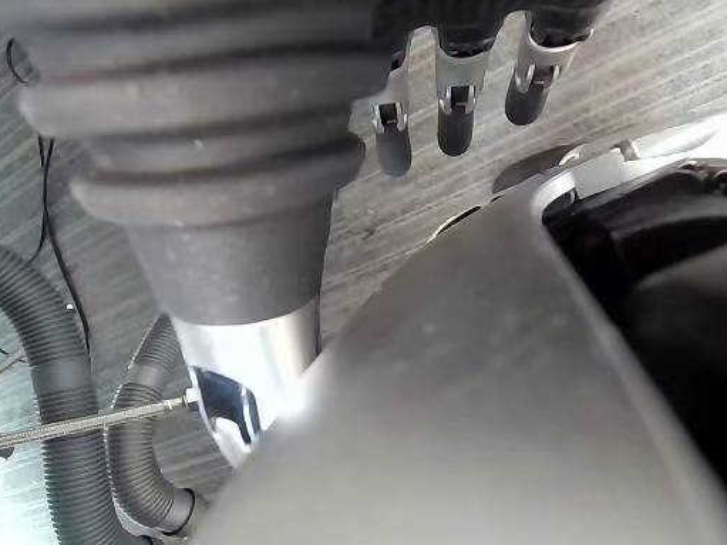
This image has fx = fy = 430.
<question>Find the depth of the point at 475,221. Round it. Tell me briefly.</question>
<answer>The depth is 13 centimetres.</answer>
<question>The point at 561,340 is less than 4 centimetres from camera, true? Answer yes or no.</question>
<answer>No</answer>
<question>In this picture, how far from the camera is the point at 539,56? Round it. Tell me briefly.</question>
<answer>About 16 centimetres from the camera.</answer>
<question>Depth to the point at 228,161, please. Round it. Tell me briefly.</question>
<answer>5 centimetres or so.</answer>
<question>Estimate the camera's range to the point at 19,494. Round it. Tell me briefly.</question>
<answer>91 centimetres or so.</answer>
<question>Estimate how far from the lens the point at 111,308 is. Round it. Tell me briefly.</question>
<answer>The depth is 81 centimetres.</answer>
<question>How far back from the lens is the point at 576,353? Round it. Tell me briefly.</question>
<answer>About 7 centimetres.</answer>
